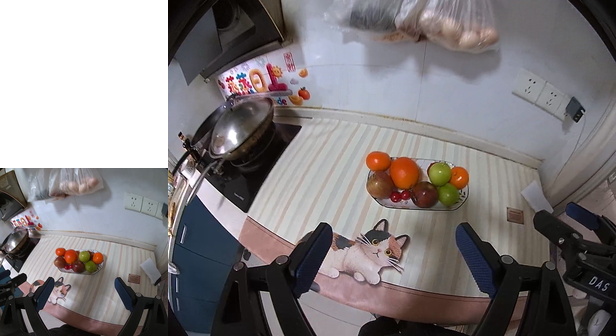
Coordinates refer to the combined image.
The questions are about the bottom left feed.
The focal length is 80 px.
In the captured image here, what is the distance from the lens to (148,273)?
0.332 m

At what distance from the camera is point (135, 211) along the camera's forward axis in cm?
30.5

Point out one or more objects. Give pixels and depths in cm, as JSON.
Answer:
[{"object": "white box", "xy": [150, 270], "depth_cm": 33.4}, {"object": "white patterned plate", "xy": [99, 269], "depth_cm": 39.6}]

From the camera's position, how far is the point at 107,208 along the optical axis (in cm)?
36.7

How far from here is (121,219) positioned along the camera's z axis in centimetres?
38.4

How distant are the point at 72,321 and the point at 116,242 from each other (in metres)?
0.547

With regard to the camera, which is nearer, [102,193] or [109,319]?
[109,319]

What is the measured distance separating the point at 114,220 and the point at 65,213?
0.316 m

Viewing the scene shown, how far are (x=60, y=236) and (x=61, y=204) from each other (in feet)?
0.988

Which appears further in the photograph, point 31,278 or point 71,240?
point 71,240

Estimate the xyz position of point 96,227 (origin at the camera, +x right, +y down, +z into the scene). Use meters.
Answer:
(0.082, -0.160, 0.500)

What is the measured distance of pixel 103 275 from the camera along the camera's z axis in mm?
401

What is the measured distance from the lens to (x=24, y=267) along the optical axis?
0.534m

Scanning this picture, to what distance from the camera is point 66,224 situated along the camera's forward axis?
567 millimetres

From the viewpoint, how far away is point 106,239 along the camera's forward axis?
0.539 meters

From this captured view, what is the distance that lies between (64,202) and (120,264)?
1.643 feet

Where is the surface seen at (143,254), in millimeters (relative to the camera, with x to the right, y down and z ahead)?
(392, 14, 424)

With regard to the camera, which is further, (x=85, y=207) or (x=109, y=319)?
(x=85, y=207)
